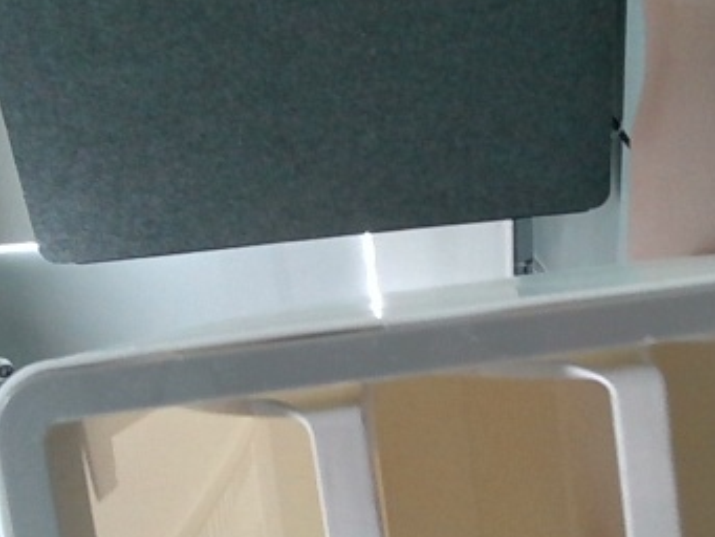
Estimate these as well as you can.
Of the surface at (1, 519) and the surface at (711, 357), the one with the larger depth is the surface at (711, 357).
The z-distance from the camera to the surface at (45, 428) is 16.6 cm.
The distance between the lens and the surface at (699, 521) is 22.1 cm.
